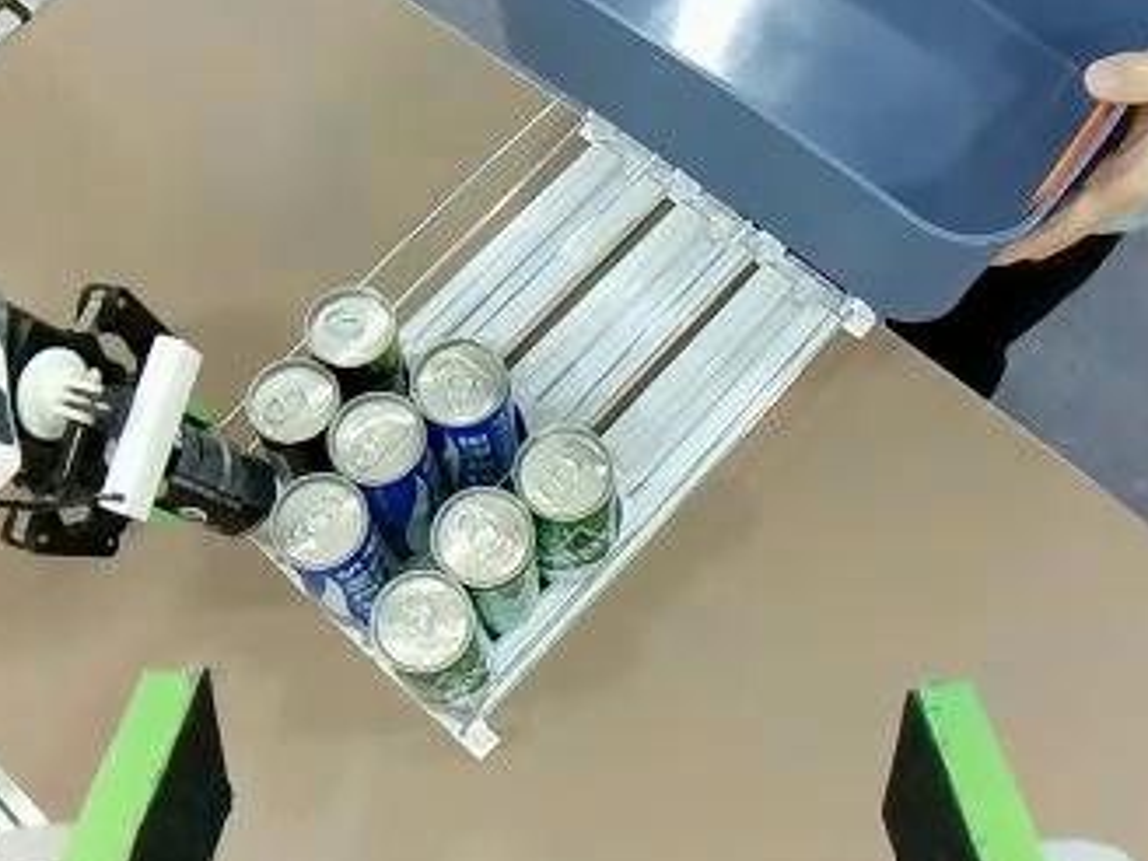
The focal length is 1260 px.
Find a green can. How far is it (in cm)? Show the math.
Position in the image: (565, 474)
Endpoints: (529, 510), (617, 485)
Size in pixels = √((617 − 529)² + (510 − 485)²) = 91 px
Physical size ≈ 4.6 cm
Depth = focal length × physical size / size in pixels = 1260 × 4.6 / 91 = 63.7 cm
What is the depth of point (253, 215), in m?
0.877
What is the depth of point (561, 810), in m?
0.698
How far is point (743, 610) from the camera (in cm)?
73.9
